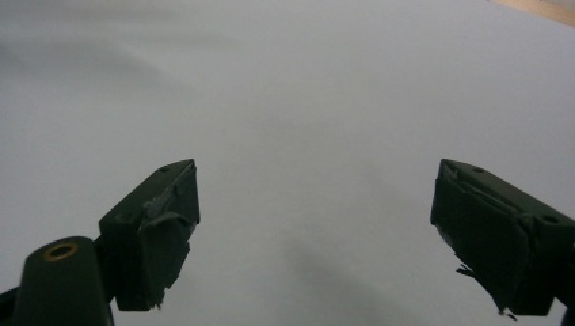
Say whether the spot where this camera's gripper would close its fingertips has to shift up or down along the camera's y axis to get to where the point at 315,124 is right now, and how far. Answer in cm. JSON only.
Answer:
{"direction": "up", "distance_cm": 3.2}

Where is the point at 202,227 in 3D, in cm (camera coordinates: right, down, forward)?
(-4.4, 3.4, 15.5)

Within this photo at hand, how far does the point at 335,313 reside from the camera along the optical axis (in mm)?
135

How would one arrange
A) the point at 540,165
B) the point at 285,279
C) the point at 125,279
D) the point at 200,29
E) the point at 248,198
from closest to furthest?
the point at 125,279
the point at 285,279
the point at 248,198
the point at 540,165
the point at 200,29

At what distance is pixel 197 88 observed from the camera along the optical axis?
212mm

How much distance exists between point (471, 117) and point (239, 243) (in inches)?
7.23

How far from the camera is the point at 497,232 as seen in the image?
6.9 centimetres

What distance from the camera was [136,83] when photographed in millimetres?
212

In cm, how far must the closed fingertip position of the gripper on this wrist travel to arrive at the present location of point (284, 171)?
6.5

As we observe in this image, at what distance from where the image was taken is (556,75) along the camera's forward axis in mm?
244

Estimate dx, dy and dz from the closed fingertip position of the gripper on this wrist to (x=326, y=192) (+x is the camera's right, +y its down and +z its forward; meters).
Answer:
(0.014, 0.010, 0.058)

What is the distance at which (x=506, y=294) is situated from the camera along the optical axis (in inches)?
2.64

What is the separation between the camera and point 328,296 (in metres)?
0.139

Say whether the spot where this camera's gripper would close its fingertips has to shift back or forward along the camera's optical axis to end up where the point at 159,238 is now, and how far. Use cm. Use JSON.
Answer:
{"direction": "back", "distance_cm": 4.2}

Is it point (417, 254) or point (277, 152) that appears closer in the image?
point (417, 254)

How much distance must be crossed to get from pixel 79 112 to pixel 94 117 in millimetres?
12

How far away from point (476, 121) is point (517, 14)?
0.180 m

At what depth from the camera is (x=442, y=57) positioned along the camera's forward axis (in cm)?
24.9

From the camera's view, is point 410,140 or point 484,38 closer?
point 410,140

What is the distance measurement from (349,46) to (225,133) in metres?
0.136

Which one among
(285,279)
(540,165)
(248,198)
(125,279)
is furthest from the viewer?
(540,165)

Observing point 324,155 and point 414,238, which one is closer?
point 414,238

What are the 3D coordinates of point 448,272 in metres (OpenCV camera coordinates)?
(0.082, 0.056, 0.149)

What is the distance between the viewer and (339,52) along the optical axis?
0.246 m

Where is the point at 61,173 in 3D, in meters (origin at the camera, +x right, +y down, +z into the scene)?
(-0.130, 0.006, 0.169)

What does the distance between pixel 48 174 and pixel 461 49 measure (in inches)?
12.70

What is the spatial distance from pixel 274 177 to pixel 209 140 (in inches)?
1.94
